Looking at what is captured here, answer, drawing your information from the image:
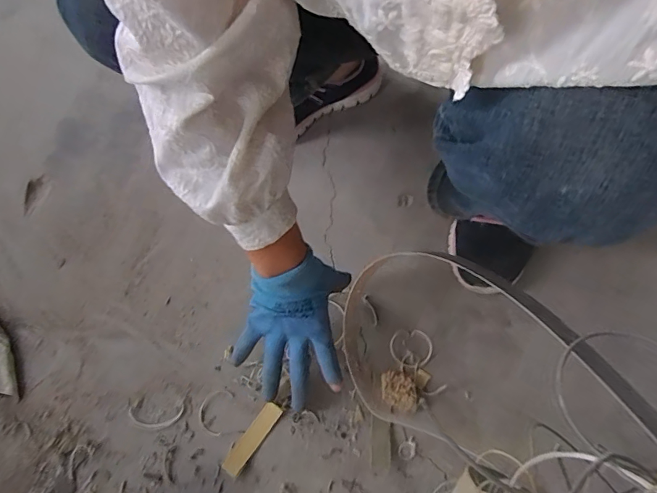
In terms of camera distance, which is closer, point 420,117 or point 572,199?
point 572,199

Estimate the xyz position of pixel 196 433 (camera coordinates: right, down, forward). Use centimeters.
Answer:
(-15.7, 22.3, 52.7)

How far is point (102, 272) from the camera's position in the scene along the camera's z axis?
61.8 cm

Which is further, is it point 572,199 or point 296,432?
point 296,432

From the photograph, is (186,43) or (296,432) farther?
(296,432)

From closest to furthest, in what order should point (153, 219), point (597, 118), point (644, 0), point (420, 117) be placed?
point (644, 0) → point (597, 118) → point (153, 219) → point (420, 117)

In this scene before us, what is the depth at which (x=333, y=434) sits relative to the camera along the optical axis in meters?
0.526

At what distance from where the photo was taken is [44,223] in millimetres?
662

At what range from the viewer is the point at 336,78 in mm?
645

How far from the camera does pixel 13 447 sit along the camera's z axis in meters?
0.524

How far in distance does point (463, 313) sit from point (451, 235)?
10.7 centimetres

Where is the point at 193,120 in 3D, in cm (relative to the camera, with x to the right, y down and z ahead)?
(-9.7, -9.0, 31.7)

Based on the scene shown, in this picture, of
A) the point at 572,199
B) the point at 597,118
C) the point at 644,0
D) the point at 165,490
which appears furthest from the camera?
the point at 165,490

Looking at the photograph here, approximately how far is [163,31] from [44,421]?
509 millimetres

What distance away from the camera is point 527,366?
21.46 inches

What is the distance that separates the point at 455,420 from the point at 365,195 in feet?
1.061

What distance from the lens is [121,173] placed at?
696 millimetres

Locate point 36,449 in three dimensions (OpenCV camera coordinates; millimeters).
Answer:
(-355, 247, 525)

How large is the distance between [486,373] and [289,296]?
262 millimetres

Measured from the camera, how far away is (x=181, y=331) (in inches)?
22.95

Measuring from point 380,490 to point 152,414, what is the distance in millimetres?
281

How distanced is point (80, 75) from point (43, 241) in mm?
353

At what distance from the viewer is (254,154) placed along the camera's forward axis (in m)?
0.364
